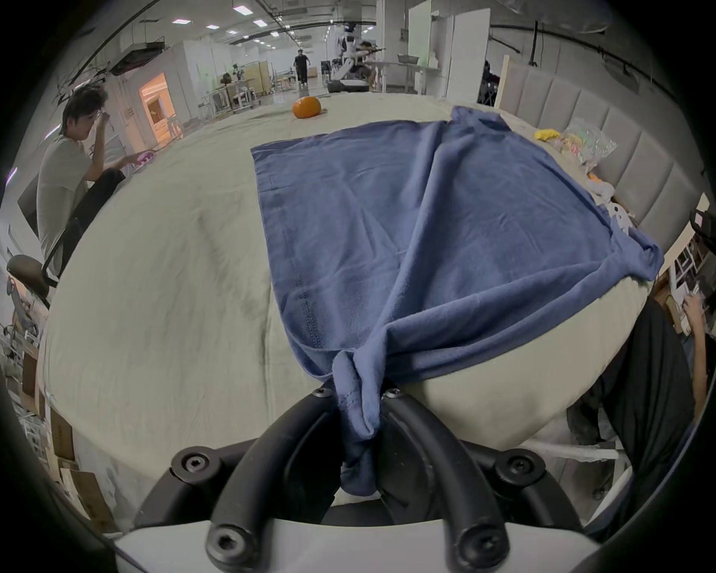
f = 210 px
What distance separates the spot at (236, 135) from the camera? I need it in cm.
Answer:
37.5 centimeters
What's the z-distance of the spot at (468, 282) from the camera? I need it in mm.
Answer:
138 millimeters
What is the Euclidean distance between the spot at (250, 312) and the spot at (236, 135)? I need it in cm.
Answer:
50.9 centimeters
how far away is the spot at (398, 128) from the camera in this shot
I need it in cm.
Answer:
30.9 centimeters
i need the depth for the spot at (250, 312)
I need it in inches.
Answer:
5.2 inches
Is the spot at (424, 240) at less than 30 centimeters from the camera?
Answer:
Yes
